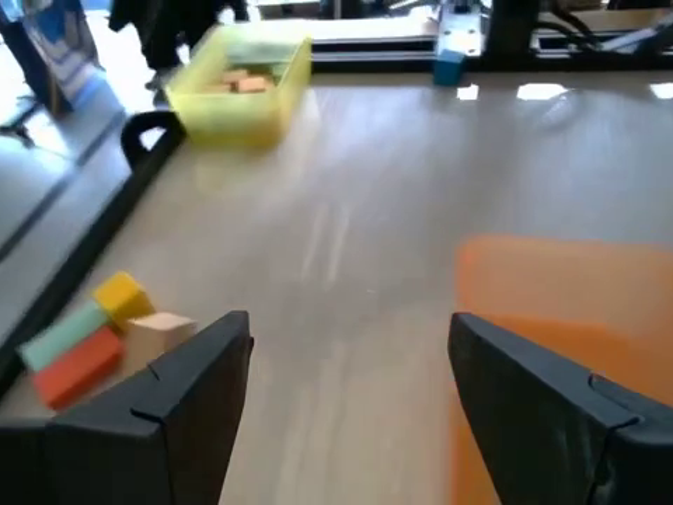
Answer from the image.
Operator: What depth does the camera see the orange tray near 585,281 at?
Robot: Approx. 294 mm.
Operator: Straight-line distance, pixel 110,69 to pixel 39,76?
Robot: Approx. 487 mm.
Operator: What's the depth of pixel 260,112 in this frame?
Robot: Approx. 461 mm.
Operator: Pixel 18,94 and pixel 320,406: which is further from the camera?
Robot: Pixel 18,94.
Operator: Can you estimate how far the orange tray near 585,281 is from pixel 18,94?
Robot: Approx. 3272 mm.
Operator: What's farther from the viewpoint: pixel 278,225 or pixel 110,69?
Robot: Pixel 110,69.
Operator: What is the distance between the camera and pixel 417,382?
Robot: Approx. 299 mm.
Operator: distance pixel 320,406 and pixel 278,225
Robot: Approx. 176 mm.
